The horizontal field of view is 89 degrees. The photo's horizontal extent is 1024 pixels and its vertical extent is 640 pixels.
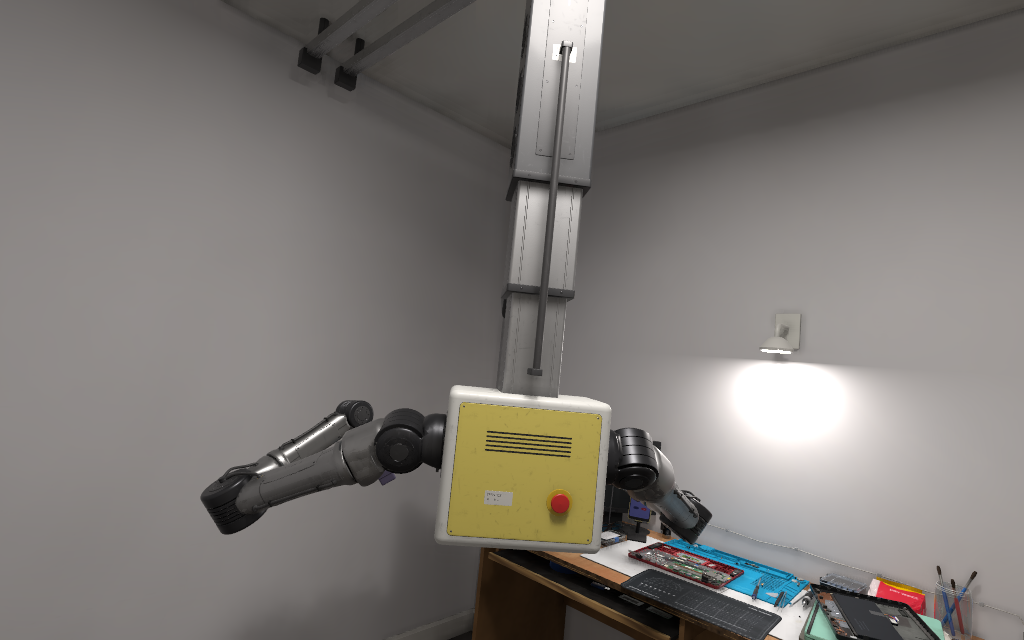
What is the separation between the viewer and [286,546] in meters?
1.947

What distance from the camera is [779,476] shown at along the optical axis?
5.670 ft

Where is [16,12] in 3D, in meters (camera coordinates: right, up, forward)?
(-1.338, 0.830, 1.411)

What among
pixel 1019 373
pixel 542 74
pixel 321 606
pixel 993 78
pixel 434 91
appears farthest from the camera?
pixel 434 91

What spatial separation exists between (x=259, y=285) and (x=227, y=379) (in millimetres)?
344

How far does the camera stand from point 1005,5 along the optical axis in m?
1.450

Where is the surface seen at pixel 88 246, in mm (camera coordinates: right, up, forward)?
(-1236, 215, 1526)

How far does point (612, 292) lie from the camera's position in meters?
2.280

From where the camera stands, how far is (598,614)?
208.0 cm

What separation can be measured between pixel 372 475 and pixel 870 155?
1.760 metres

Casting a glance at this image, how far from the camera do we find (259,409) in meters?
1.872

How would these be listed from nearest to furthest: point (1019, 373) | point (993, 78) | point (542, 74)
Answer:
point (542, 74) → point (1019, 373) → point (993, 78)

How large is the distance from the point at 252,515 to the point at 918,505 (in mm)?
1723

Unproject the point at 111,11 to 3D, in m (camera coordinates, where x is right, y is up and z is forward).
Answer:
(-1.193, 0.919, 1.557)

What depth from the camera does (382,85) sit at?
2211mm

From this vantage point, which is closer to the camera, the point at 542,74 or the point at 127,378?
the point at 542,74

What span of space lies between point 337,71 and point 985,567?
251.6 cm

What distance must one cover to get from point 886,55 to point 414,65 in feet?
5.343

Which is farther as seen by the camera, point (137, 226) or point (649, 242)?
point (649, 242)

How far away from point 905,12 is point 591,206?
1.246 metres

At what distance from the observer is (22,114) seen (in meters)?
1.422

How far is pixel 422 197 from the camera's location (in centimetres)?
236.4

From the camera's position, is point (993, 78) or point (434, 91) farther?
point (434, 91)
